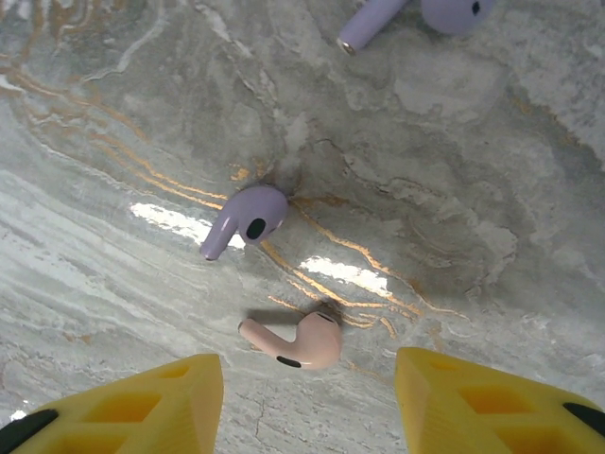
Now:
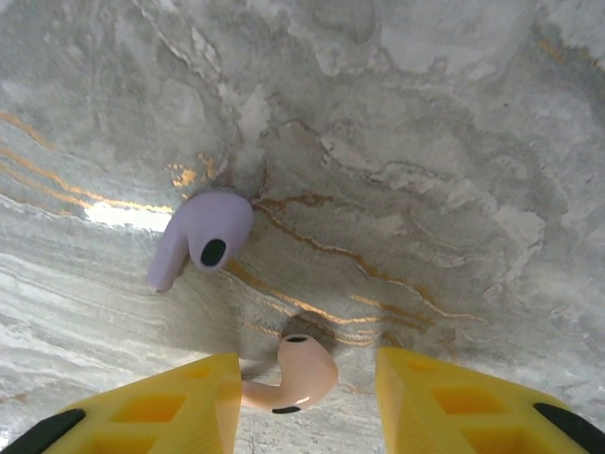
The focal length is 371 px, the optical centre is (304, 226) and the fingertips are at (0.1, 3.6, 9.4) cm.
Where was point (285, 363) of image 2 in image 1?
[300, 332]
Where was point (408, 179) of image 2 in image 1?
[409, 192]
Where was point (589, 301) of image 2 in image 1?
[555, 311]
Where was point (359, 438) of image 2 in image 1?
[354, 414]
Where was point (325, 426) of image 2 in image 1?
[325, 398]
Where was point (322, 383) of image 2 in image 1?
[327, 358]
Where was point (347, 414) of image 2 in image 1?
[345, 389]
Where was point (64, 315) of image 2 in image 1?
[132, 273]
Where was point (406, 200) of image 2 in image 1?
[405, 209]
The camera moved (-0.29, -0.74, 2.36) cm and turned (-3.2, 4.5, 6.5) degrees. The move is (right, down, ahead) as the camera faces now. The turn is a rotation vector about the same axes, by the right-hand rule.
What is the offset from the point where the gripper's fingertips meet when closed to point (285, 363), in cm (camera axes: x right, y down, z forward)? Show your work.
In image 1: (300, 332)
Lens distortion: small
Without the rotation = (300, 332) rotated by (3.2, -4.5, -6.5) degrees = (282, 312)
Parallax in y = 312 - 363 = -51 px
Pixels from centre = 312 - 226 = 86 px
Depth = (focal length * move down - pixels from centre * move ahead) / parallax = (371 * (-0.74) - 86 * 2.36) / (-51) = (-274.54 - 202.96) / (-51) = -477.5 / (-51) = 9.4 cm
Right of the camera = (x - centre x) * depth / focal length = (285 - 304) * 9.4 / 371 = -0.5 cm
Down from the camera = (y - centre y) * depth / focal length = (363 - 226) * 9.4 / 371 = 3.5 cm
Offset = (right, down, depth) - fingertips = (-0.5, 3.5, 9.4) - (0.1, 3.6, 9.4) = (-0.6, -0.1, 0.0) cm
Is that point where the fingertips would close? yes
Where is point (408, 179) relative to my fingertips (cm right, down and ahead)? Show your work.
In image 1: (409, 192)
Lens distortion: small
Without the rotation = (409, 192) rotated by (3.2, -4.5, -6.5) degrees = (373, 162)
Parallax in x = 373 - 408 = -35 px
Pixels from centre = 373 - 304 = 69 px
Depth = (focal length * move right - pixels from centre * move ahead) / parallax = (371 * (-0.29) - 69 * 2.36) / (-35) = (-107.59 - 162.84) / (-35) = -270.43 / (-35) = 7.7 cm
Right of the camera = (x - centre x) * depth / focal length = (408 - 304) * 7.7 / 371 = 2.2 cm
Down from the camera = (y - centre y) * depth / focal length = (179 - 226) * 7.7 / 371 = -1.0 cm
Offset = (right, down, depth) - fingertips = (2.2, -1.0, 7.7) - (0.1, 3.6, 9.4) = (2.1, -4.6, -1.7) cm
Is that point where the fingertips would close? no
